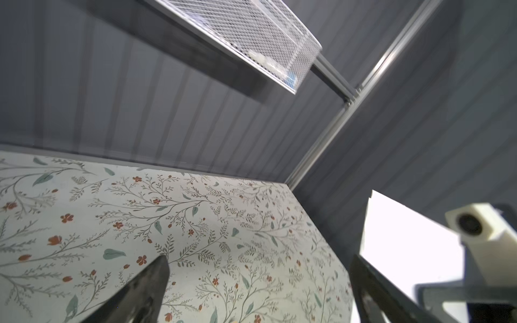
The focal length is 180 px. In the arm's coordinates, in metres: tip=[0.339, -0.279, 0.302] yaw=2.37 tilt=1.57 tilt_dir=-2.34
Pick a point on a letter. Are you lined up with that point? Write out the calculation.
Letter: at (405, 245)
Where the gripper would land if lowered vertically: below the image
Offset right in the image: about 0.141 m
Offset up in the image: about 0.052 m
Image right, in the arm's axes = (cos(yaw), sin(yaw)) = (cos(2.37), sin(2.37)) = (-0.717, 0.697)
Image up, in the arm's axes = (-sin(yaw), cos(yaw)) = (-0.697, -0.717)
Move = offset right * image right + offset up * image up = 0.141 * (-0.717, 0.697) + 0.052 * (-0.697, -0.717) = (-0.137, 0.061) m
Target = tip + move = (0.339, -0.279) + (-0.137, 0.061) = (0.202, -0.218) m
Length of the move = sqrt((-0.137)^2 + 0.061^2) = 0.150 m
Lined up (within 0.02 m)? 0.150 >= 0.02, so no
